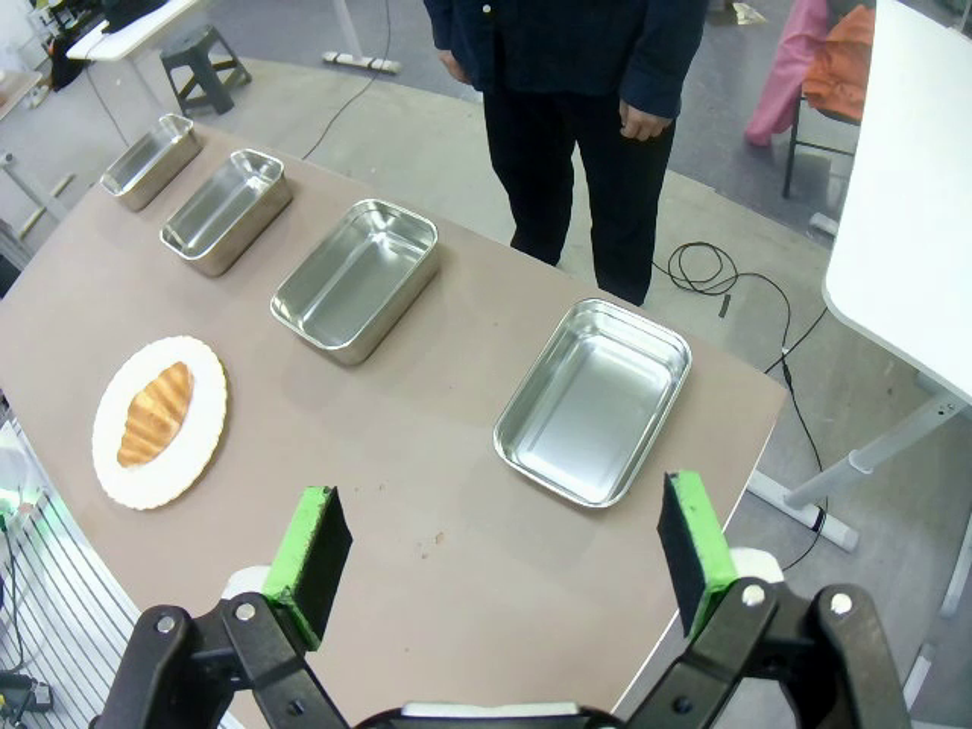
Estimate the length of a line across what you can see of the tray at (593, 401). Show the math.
True size ~ 18.3 cm
Edges: (545, 486), (641, 317)
Size in pixels = sqrt((641 - 545)**2 + (486 - 317)**2) = 194 px
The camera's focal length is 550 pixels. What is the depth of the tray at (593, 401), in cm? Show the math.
Depth = focal length * true size / size in pixels = 550 * 18.3 / 194 = 51.9 cm
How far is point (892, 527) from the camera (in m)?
1.162
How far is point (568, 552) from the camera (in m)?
0.474
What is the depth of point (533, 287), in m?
0.595
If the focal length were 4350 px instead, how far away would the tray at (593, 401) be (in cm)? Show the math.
Depth = focal length * true size / size in pixels = 4350 * 18.3 / 194 = 410.3 cm
